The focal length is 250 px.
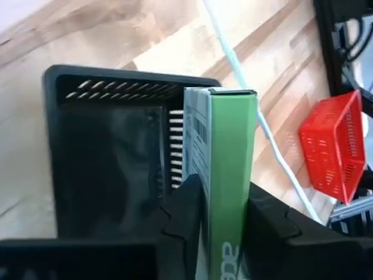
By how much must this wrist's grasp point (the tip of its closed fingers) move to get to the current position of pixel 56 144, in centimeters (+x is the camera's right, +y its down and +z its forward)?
(-7.2, -1.8, 0.6)

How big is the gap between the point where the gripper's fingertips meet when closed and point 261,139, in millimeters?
223

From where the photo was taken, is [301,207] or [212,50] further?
[301,207]

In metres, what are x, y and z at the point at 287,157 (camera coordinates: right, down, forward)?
(0.148, 0.026, 0.363)

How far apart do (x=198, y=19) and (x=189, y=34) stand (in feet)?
0.064

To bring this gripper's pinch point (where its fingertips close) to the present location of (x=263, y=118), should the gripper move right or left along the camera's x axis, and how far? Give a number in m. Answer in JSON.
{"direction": "right", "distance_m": 0.083}

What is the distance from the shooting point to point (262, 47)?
299 mm

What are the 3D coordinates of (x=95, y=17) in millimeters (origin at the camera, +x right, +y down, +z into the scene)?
(-61, -83, 171)

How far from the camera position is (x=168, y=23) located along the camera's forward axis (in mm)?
210

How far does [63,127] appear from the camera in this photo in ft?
0.535

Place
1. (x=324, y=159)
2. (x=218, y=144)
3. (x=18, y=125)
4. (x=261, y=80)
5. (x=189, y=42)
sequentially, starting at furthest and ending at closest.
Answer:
(x=324, y=159) → (x=261, y=80) → (x=189, y=42) → (x=18, y=125) → (x=218, y=144)

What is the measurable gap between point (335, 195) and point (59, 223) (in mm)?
408

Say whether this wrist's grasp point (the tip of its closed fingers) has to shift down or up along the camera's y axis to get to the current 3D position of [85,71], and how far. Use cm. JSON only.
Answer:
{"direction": "up", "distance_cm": 5.2}

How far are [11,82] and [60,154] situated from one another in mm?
64

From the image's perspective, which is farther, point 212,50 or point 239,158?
point 212,50

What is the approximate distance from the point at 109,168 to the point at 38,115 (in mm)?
58

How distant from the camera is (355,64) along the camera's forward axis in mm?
501

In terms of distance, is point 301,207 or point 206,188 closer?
point 206,188

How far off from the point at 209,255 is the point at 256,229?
0.019 meters

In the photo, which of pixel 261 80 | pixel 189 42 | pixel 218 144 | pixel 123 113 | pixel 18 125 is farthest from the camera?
pixel 261 80

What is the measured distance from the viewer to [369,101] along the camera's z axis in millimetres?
412

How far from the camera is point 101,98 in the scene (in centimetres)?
16.3

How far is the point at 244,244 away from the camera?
0.080 metres

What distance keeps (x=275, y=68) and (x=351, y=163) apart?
254 millimetres

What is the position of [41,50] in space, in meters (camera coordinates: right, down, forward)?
(-0.087, -0.053, 0.153)

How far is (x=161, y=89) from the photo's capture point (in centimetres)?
16.6

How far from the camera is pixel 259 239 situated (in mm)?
68
